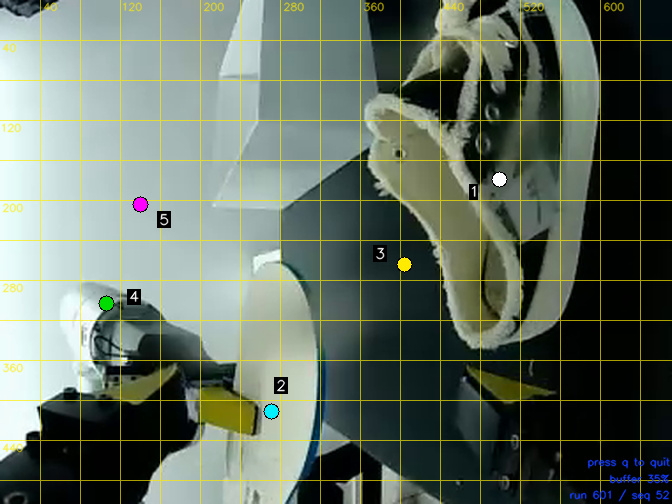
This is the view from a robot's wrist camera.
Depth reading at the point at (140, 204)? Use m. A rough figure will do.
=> Roughly 1.38 m.
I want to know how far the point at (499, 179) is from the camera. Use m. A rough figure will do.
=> Roughly 0.16 m.
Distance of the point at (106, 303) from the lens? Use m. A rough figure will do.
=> Roughly 0.33 m.
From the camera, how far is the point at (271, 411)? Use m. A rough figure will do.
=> Roughly 0.19 m.
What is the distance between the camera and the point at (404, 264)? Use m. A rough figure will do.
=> Roughly 0.37 m.
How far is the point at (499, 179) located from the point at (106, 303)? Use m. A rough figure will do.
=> Roughly 0.37 m.
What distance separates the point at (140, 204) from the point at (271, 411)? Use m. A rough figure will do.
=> Roughly 1.44 m.
